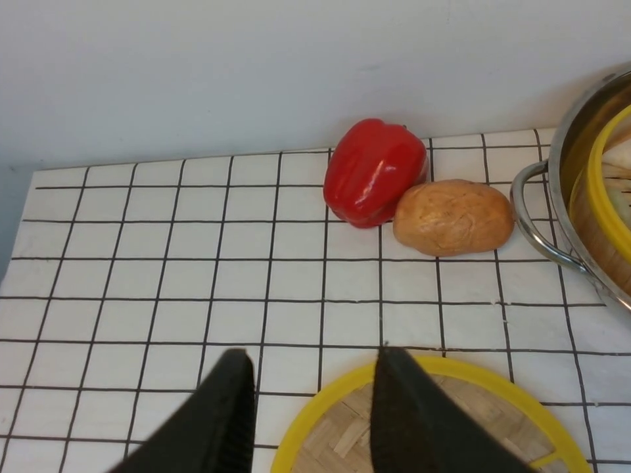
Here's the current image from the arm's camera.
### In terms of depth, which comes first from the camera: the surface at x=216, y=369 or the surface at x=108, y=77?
surface at x=216, y=369

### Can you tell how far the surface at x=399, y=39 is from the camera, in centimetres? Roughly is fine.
48

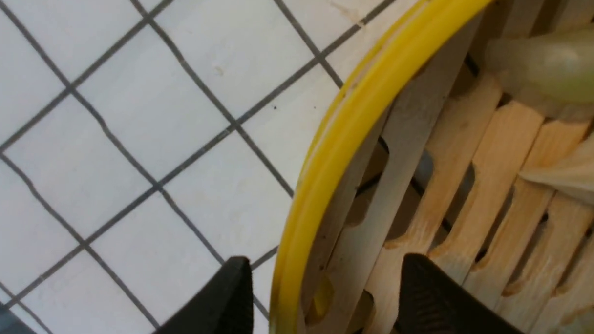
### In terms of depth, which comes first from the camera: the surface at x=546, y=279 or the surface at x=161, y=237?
surface at x=546, y=279

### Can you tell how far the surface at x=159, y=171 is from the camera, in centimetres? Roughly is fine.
17

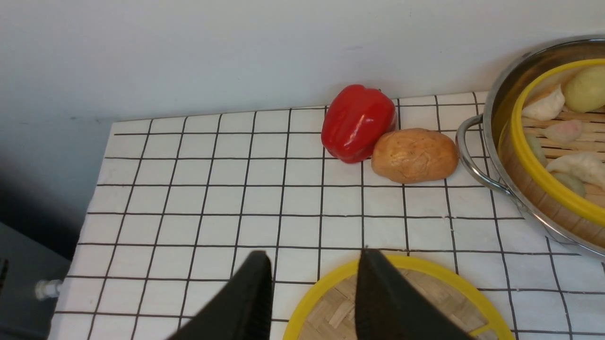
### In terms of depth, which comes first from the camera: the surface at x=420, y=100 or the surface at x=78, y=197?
surface at x=420, y=100

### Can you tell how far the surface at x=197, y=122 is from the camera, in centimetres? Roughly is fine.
59

